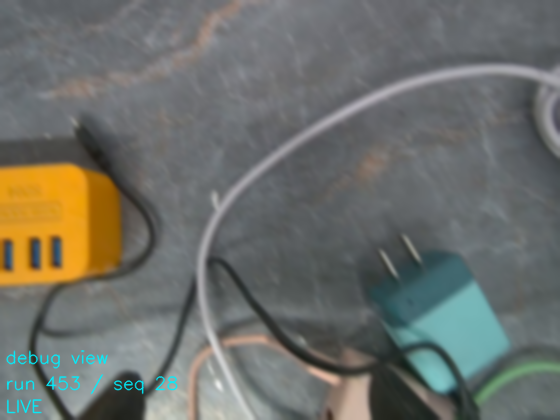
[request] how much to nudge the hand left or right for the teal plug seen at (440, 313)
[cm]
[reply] 8.2 centimeters right.
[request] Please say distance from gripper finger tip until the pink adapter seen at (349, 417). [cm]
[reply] 6.8 centimeters.
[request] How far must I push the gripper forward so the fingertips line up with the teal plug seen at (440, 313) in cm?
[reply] 3.8 centimeters.
